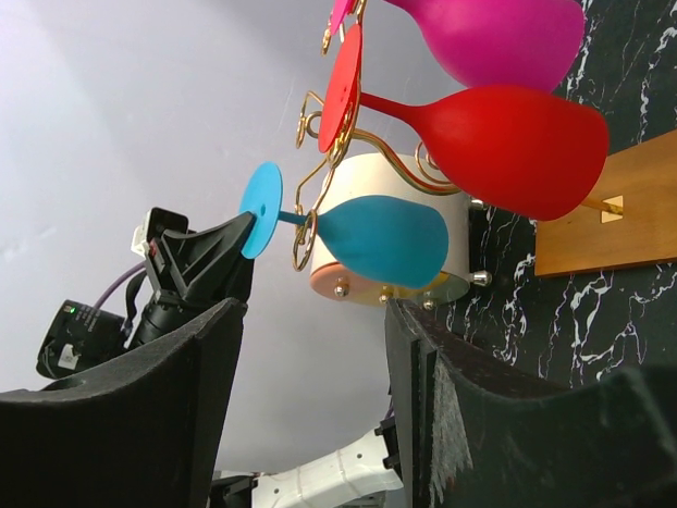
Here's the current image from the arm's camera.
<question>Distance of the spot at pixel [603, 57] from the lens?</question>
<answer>About 20.0 in</answer>
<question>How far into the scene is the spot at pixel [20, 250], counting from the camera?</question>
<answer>About 26.7 in</answer>
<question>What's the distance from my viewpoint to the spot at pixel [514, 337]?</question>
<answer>About 22.3 in</answer>
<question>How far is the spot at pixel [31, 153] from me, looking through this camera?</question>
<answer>About 26.1 in</answer>
